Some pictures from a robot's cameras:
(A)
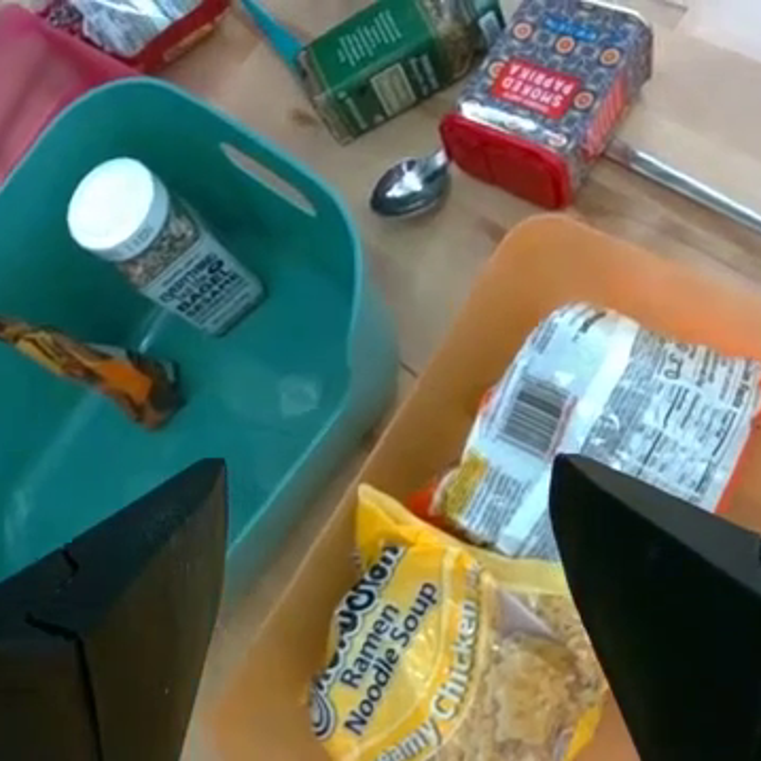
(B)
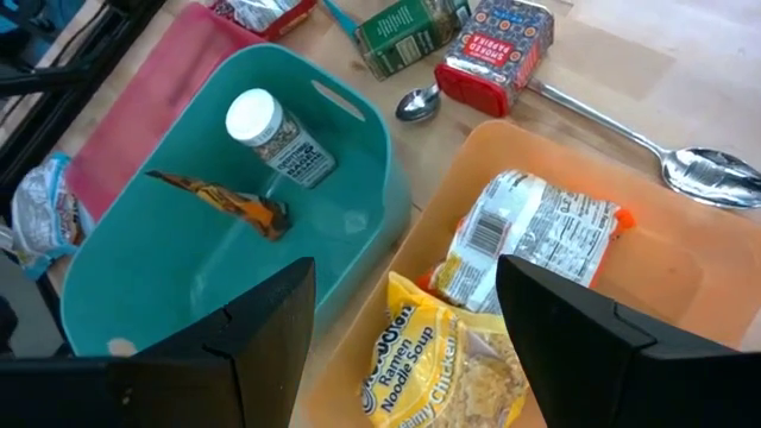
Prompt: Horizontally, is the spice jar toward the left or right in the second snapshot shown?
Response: Left.

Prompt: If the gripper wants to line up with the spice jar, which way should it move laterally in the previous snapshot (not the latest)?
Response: Left.

